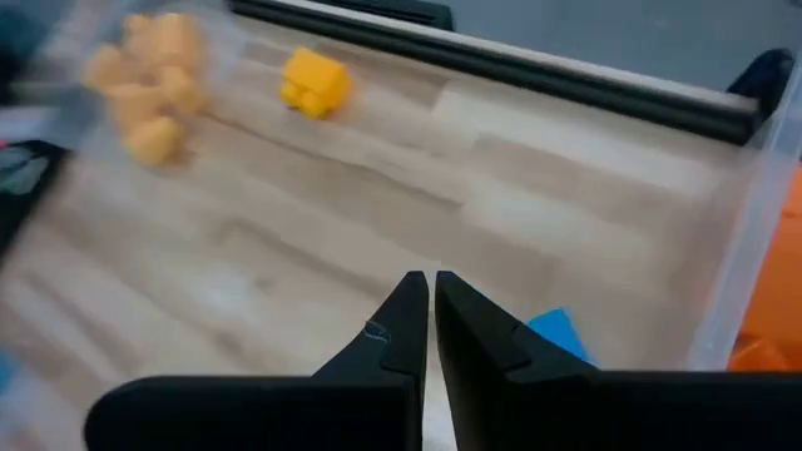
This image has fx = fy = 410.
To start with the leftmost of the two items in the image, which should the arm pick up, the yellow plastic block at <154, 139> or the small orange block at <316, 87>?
The yellow plastic block

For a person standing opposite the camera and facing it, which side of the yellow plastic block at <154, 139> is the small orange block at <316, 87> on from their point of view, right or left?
Left

